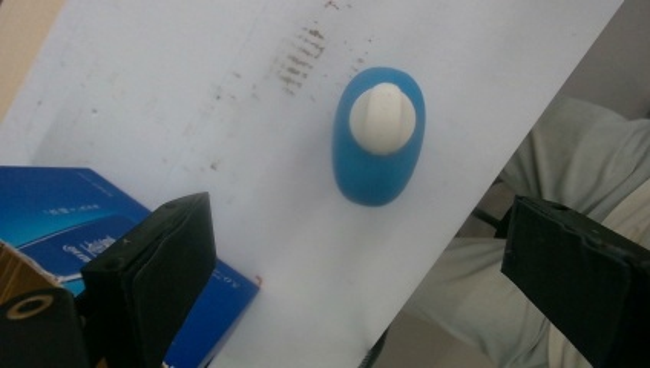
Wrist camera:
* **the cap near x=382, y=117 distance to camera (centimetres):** 16
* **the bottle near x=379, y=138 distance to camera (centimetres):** 16
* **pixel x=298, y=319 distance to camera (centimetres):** 37
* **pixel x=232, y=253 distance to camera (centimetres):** 37
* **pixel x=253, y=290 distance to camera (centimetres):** 36
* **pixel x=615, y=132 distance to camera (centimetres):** 43
